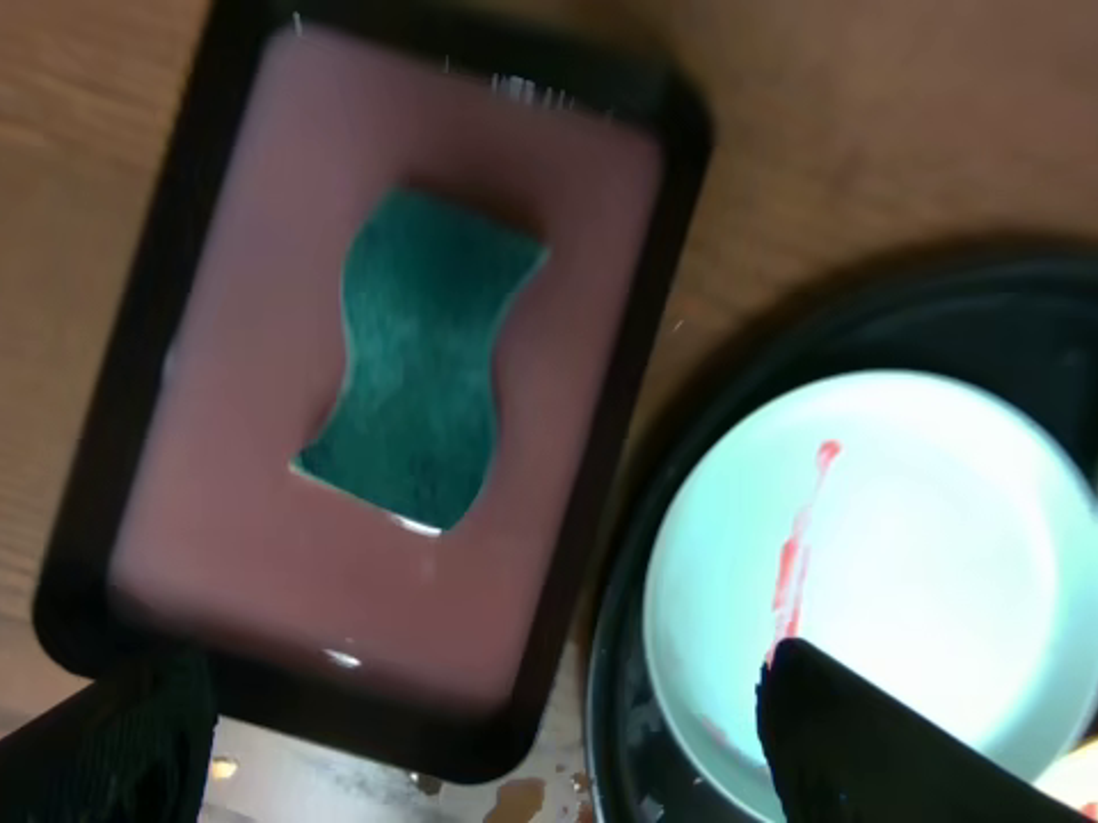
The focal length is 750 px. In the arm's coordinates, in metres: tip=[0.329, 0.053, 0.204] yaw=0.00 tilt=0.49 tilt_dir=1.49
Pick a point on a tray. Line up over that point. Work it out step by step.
Tray: at (1055, 328)
Spot straight below the gripper: (465, 520)
Offset right in the picture ≈ 0.242 m
Offset up in the picture ≈ 0.078 m
Picture right, in the arm's axes = (cos(yaw), sin(yaw)) = (cos(0.00), sin(0.00)) = (1.000, 0.000)
Picture up, in the arm's axes = (-sin(yaw), cos(yaw)) = (0.000, 1.000)
Move = offset right × picture right + offset up × picture up = 0.242 × (1.000, 0.000) + 0.078 × (0.000, 1.000) = (0.242, 0.078) m
Target = tip + move = (0.329, 0.053) + (0.242, 0.078) = (0.571, 0.131) m
Distance to move = √(0.242² + 0.078²) = 0.254 m
Lined up before the move (within 0.02 m)? 0.254 ≥ 0.02, so no
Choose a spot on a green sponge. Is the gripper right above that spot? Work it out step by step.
Green sponge: at (440, 266)
Spot straight below the gripper: (465, 520)
Offset right in the picture ≈ -0.011 m
Offset up in the picture ≈ 0.093 m
Picture right, in the arm's axes = (cos(yaw), sin(yaw)) = (cos(0.00), sin(0.00)) = (1.000, 0.000)
Picture up, in the arm's axes = (-sin(yaw), cos(yaw)) = (0.000, 1.000)
Move = offset right × picture right + offset up × picture up = -0.011 × (1.000, 0.000) + 0.093 × (0.000, 1.000) = (-0.011, 0.093) m
Target = tip + move = (0.329, 0.053) + (-0.011, 0.093) = (0.318, 0.146) m
Distance to move = √((-0.011)² + 0.093²) = 0.094 m
Lined up (within 0.02 m)? 0.094 ≥ 0.02, so no
